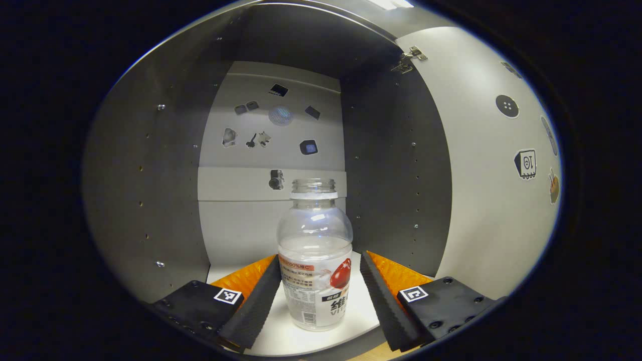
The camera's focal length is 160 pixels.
The camera sees the spot at pixel [190, 171] at a depth of 21.3 centimetres.
The range from the camera to the spot at pixel [325, 108] is 38.7 centimetres.
The z-distance from the camera to the spot at pixel [356, 142] is 36.3 centimetres.
From the camera, the spot at pixel [234, 230] is more distant than the spot at pixel [288, 279] by 17.7 centimetres.
In camera coordinates, the spot at pixel [375, 247] has a depth of 30.0 centimetres.
